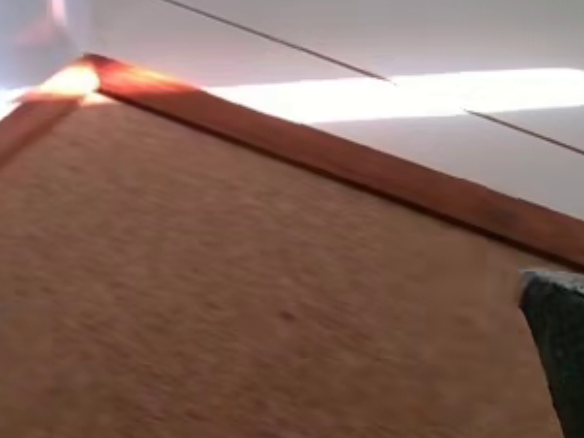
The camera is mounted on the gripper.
> Please report the distance between the lens and point (28, 278).
220mm.
> I'd like the distance from the camera to point (379, 262).
It's about 228mm away.
> Give me the range from the camera to point (557, 394).
That's 99mm.
> is point (435, 202) closer than 540mm to the camera
Answer yes or no.
Yes
> Give me the direct distance from point (28, 278) to point (212, 287).
roughly 56mm
> How far is point (200, 93) from where the picture was taken?
289mm or so.
